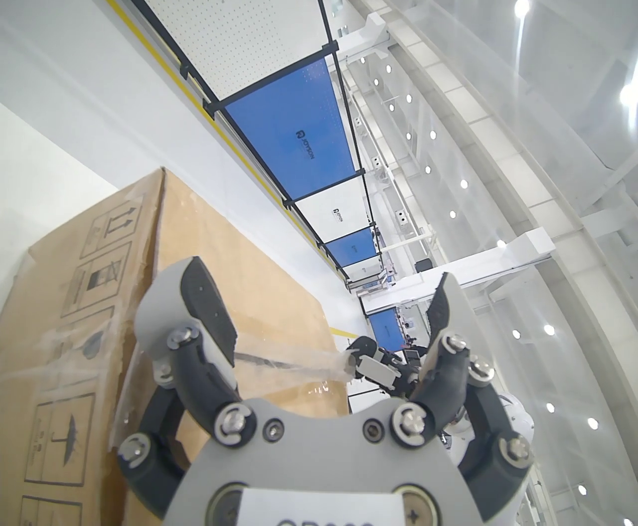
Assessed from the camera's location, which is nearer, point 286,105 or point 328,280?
point 286,105

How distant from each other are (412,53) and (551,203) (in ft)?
17.991

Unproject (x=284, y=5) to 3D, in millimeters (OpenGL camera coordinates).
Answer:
(-255, 1697, -1452)

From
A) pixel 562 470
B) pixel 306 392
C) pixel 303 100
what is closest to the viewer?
pixel 306 392

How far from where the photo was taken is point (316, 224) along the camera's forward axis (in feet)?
11.987

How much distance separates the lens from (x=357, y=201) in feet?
10.951

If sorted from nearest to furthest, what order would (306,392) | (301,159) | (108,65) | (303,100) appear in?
(306,392) < (108,65) < (303,100) < (301,159)

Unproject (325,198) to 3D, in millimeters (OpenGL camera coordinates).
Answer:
(40, 855, -3183)

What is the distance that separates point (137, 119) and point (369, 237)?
3.527m

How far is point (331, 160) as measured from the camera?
2.653m

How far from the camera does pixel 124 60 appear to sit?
3.890ft

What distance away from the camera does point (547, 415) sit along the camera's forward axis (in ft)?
17.916

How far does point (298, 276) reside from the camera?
277.5cm

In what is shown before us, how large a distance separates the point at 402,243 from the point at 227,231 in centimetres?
758.9

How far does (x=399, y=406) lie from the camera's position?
64 mm

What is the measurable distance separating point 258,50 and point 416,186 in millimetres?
7145

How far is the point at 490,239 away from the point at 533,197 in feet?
4.868

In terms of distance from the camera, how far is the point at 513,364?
20.389 ft

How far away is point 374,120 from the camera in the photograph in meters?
7.815

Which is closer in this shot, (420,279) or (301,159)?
(301,159)

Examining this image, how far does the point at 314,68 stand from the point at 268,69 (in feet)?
1.183

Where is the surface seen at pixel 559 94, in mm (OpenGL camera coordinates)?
(4300, 3058, -3832)
